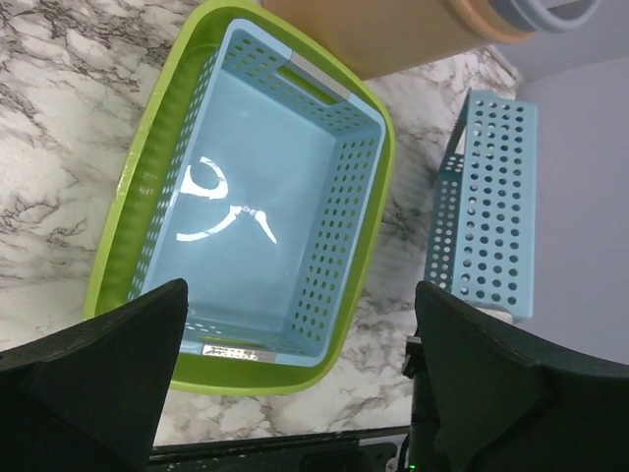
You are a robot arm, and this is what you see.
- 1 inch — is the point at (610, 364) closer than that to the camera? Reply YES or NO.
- NO
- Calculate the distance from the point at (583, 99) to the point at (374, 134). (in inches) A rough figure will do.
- 21 inches
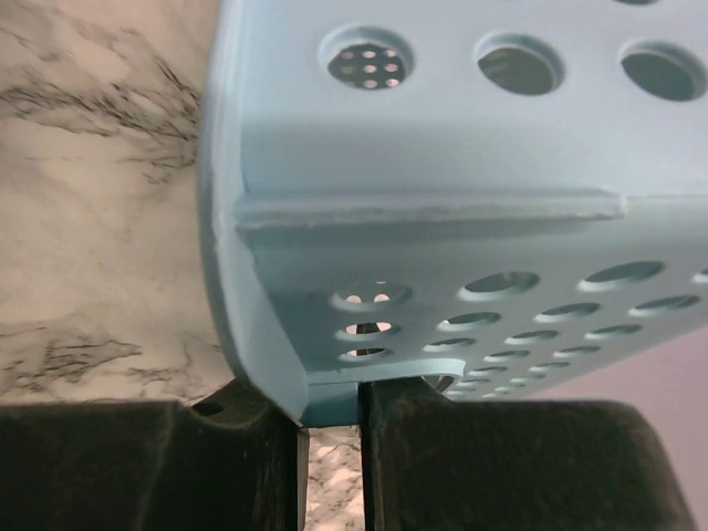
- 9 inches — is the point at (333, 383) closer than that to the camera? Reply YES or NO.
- YES
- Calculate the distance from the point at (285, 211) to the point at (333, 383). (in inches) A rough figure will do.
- 2 inches
